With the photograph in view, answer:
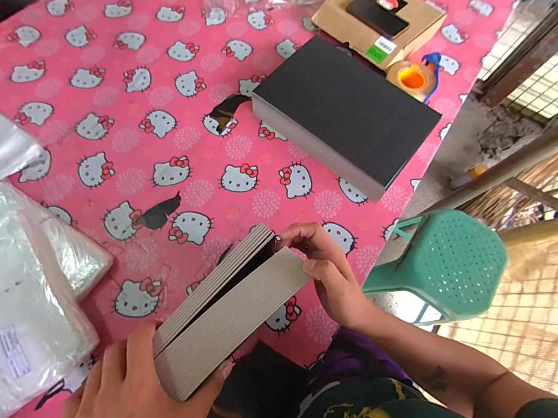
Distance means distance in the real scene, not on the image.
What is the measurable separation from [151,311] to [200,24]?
0.82 m

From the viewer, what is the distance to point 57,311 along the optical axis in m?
0.44

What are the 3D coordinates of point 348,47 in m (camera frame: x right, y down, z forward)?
(0.196, -0.455, 0.726)

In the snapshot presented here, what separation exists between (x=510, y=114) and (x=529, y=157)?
70.4 centimetres

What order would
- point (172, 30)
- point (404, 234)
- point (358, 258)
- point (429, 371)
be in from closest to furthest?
point (429, 371) < point (358, 258) < point (172, 30) < point (404, 234)

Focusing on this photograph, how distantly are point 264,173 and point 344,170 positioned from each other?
18.5 centimetres

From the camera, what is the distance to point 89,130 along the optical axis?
642mm

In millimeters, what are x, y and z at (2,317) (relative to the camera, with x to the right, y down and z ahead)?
(-456, 179, 426)

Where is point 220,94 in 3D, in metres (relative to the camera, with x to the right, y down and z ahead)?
(-0.158, -0.307, 0.692)

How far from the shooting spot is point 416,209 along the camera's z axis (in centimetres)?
160.9

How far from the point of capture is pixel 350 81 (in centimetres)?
62.6

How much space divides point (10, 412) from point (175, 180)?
0.47 meters

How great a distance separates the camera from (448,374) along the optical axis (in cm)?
31.3

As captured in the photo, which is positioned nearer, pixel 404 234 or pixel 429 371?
pixel 429 371

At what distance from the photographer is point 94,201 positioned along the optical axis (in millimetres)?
571

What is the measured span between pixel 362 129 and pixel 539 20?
1003 mm

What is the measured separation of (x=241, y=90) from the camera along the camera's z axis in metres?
0.70

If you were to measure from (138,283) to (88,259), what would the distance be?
10.4cm

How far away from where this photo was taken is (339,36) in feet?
2.39

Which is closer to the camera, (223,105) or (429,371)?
(429,371)

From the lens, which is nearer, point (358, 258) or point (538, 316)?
point (358, 258)

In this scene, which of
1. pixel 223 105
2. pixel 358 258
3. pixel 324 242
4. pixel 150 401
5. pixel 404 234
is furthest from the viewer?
pixel 404 234

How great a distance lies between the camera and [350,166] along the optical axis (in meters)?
0.57
